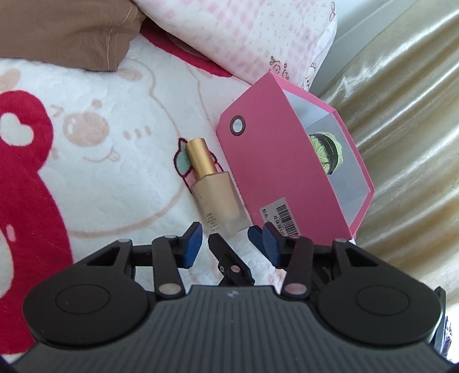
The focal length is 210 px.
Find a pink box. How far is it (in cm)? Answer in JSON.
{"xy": [272, 178], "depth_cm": 23.2}
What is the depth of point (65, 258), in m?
0.11
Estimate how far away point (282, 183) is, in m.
0.23
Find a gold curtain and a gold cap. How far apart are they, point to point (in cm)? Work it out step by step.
Gold curtain: pixel (407, 129), depth ≈ 58.4 cm
Gold cap: pixel (201, 157), depth ≈ 22.7 cm
Difference across the image ≈ 71.1 cm
Depth difference = 58.4 − 22.7 = 35.7 cm
Straight-line distance = √(difference across the image² + depth difference²) = √(71.1² + 35.7²) = 79.6 cm
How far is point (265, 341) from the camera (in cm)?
4.0
